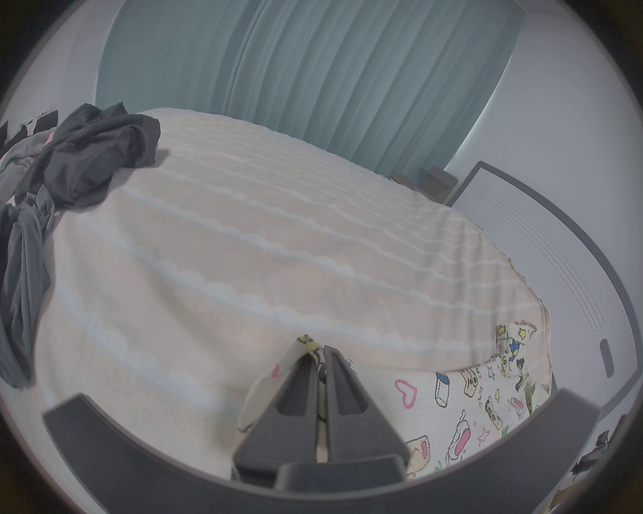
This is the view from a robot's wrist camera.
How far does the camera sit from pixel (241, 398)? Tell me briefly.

0.085 m, roughly.

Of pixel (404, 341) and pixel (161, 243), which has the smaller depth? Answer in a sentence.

The nearer one is pixel (161, 243).

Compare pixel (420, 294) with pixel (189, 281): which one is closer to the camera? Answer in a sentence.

Pixel (189, 281) is in front.

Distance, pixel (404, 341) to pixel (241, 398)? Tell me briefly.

0.164 m

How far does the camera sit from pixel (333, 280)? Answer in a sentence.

The depth is 0.193 m.

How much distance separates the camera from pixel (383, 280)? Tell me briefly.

Approximately 0.230 m.

